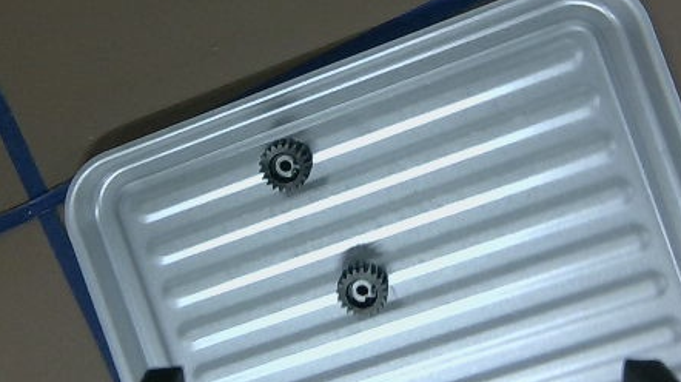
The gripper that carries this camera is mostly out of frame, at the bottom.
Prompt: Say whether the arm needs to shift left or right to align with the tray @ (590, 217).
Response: right

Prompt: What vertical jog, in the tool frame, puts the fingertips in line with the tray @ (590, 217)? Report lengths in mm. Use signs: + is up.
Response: 3

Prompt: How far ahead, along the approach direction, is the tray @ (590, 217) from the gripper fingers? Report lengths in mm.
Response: 139

